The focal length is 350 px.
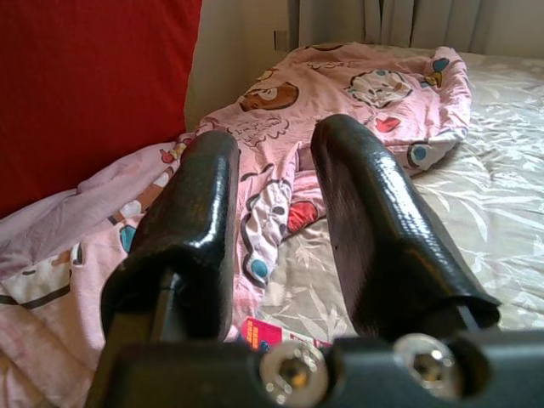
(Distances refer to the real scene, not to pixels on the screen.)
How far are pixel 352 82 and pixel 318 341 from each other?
827 millimetres

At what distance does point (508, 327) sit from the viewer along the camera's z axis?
1.503ft

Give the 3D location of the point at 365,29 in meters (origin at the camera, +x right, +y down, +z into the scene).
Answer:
(0.380, -0.687, 1.352)

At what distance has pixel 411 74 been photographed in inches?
41.88

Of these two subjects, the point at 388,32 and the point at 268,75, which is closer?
the point at 268,75

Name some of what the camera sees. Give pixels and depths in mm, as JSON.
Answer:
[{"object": "blanket", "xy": [357, 84], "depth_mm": 1026}]

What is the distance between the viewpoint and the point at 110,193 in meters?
0.63

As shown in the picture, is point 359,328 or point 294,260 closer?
point 359,328

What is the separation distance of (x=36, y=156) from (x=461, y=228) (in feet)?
2.47

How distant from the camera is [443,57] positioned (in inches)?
40.56

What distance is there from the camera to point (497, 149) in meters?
0.79

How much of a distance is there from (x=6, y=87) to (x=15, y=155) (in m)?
0.12

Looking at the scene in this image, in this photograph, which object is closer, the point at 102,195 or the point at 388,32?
the point at 102,195

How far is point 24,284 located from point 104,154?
1.045 feet

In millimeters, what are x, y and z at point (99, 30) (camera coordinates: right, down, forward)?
(-273, -271, 537)

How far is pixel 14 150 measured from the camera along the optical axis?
539 mm

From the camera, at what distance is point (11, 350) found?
42.4 cm

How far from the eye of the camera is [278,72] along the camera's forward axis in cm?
113.6
